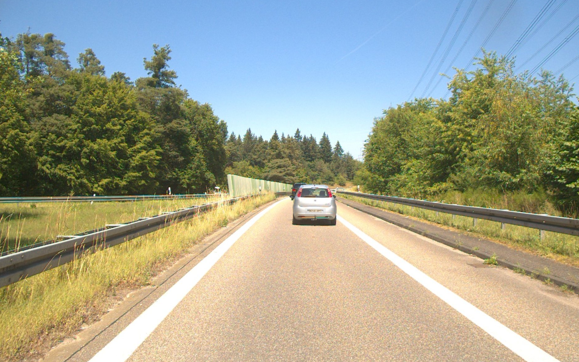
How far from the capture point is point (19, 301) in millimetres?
5391

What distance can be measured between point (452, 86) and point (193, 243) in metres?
28.1

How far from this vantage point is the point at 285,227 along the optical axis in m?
17.6

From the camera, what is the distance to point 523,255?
9.86m

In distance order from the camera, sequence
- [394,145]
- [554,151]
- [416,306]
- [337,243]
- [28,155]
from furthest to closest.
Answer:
[28,155] > [394,145] > [554,151] > [337,243] > [416,306]

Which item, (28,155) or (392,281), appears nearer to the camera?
(392,281)

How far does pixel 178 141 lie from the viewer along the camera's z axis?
7599cm

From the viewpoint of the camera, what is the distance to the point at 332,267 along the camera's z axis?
933 centimetres

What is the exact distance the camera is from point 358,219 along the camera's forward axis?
2234 cm

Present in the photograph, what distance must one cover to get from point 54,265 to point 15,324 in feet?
6.06

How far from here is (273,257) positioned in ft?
34.4

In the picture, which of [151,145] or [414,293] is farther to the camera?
[151,145]

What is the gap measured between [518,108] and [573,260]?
1836 cm

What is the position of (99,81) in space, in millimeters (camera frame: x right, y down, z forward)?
(-23780, -11929, 62904)

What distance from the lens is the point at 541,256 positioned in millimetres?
9629

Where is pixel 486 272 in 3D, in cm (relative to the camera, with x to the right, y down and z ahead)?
(354, 157, 897)

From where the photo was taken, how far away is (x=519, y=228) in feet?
42.4

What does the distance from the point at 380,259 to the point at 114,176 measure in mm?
56085

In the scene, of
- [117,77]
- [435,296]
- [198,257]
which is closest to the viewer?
[435,296]

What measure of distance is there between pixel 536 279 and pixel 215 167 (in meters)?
68.7

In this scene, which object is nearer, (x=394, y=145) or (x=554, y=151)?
(x=554, y=151)

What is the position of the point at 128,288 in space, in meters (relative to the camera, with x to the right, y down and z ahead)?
(-2.27, 1.45, 7.10)

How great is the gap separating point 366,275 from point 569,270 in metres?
3.37
